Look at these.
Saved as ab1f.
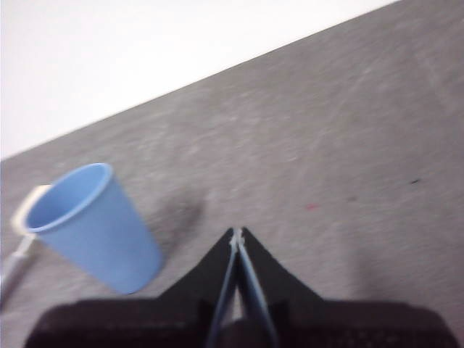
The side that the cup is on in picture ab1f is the left.
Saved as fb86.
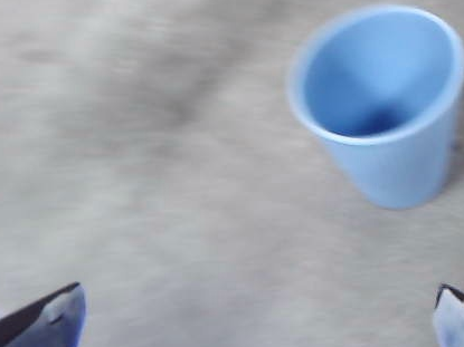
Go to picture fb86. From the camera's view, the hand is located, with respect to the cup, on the left.
